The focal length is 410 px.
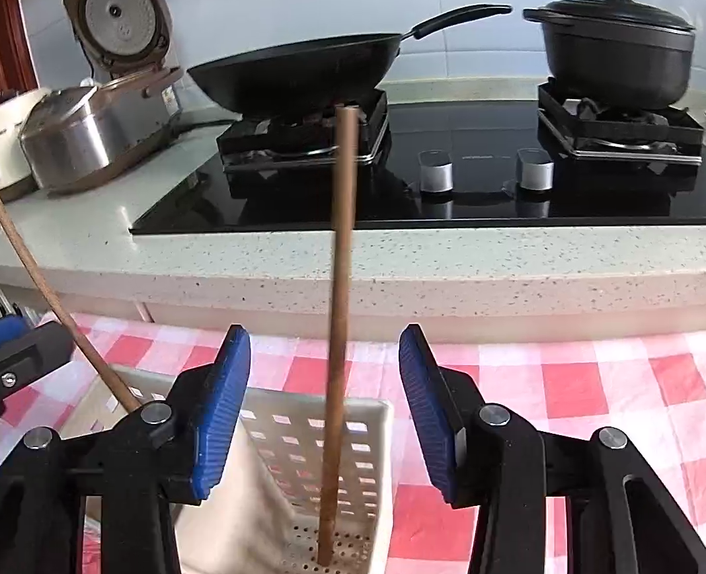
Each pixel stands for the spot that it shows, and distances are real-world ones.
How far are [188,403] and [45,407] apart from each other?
40.9 cm

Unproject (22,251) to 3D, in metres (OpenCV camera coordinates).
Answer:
(-0.147, -0.011, 0.138)

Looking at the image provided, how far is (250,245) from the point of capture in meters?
0.375

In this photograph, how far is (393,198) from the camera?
1.335 feet

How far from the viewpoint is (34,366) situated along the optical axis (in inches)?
4.78

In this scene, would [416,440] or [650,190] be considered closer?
[416,440]

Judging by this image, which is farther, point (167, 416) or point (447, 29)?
point (447, 29)

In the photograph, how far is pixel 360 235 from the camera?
36.5cm

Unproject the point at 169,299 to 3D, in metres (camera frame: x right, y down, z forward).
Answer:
(-0.180, 0.015, 0.375)

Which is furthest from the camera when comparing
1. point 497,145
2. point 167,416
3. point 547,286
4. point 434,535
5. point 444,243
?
point 497,145

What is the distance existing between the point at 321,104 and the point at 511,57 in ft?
1.564

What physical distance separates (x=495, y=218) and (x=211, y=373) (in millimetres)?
309

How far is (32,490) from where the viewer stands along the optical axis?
5.2 cm

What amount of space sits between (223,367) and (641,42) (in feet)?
1.670

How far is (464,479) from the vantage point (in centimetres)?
7.4

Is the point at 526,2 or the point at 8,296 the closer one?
the point at 8,296

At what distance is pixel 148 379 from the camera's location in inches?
7.15

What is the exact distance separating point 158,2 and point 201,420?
2.881 ft

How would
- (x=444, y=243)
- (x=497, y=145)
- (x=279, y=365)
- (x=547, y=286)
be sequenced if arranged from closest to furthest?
(x=547, y=286)
(x=444, y=243)
(x=279, y=365)
(x=497, y=145)

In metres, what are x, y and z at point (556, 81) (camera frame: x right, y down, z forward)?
(0.294, -0.277, 0.471)

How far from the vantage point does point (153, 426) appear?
75 mm

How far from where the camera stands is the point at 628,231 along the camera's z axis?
1.014 ft

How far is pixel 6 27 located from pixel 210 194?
42.76 inches
